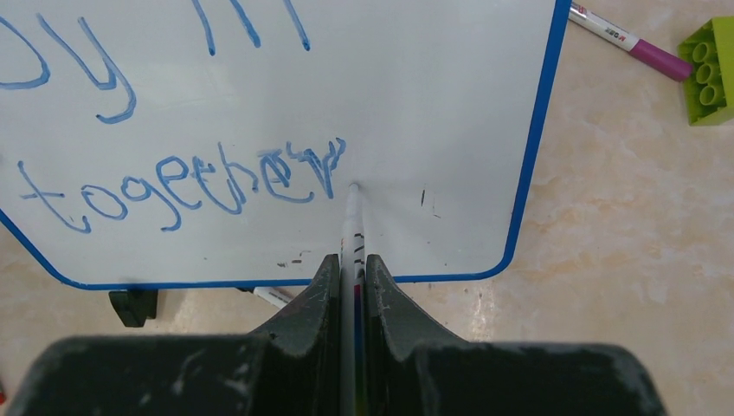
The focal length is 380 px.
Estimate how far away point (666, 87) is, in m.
0.27
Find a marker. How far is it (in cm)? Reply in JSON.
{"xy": [668, 64], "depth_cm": 26.3}
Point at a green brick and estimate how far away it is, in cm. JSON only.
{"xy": [707, 48], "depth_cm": 25.1}
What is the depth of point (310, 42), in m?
0.14
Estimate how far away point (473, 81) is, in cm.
14.9
